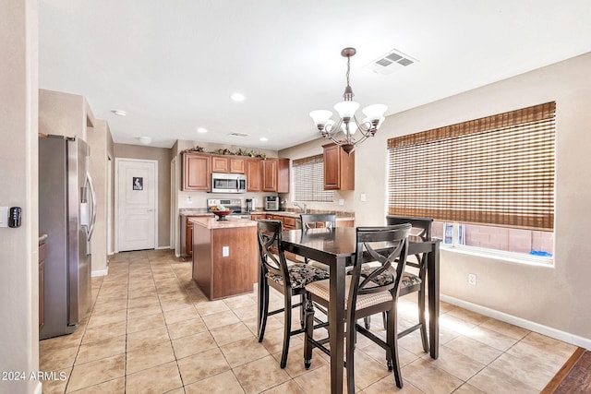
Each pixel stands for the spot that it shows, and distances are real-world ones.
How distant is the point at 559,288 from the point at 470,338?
2.93 ft

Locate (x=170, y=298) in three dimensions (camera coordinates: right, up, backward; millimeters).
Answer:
(-1530, -1242, -3268)

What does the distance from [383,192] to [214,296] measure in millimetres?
2726

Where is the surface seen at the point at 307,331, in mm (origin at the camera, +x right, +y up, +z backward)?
(92, -991, -1964)

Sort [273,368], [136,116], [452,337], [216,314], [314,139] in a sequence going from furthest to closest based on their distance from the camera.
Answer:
[314,139]
[136,116]
[216,314]
[452,337]
[273,368]

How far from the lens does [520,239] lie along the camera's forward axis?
8.98 feet

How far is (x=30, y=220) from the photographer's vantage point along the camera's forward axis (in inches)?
60.1

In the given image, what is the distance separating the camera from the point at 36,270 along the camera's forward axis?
5.33 ft

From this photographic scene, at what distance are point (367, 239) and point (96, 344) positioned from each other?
241cm

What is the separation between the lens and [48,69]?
2555mm

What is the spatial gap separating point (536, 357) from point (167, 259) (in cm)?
539

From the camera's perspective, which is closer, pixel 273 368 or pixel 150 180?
pixel 273 368

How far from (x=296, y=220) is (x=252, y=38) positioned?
131 inches

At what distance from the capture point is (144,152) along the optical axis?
243 inches

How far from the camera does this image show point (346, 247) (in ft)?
5.76

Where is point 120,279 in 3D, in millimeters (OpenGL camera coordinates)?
(-2615, -1228, -3994)

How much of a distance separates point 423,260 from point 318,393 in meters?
1.24

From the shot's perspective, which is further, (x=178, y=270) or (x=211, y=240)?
(x=178, y=270)

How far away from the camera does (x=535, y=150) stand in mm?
2537

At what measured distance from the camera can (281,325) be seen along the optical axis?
2.59m

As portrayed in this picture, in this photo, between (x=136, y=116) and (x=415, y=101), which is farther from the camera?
(x=136, y=116)

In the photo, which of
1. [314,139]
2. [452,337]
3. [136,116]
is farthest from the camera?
[314,139]

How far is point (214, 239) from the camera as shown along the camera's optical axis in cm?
321
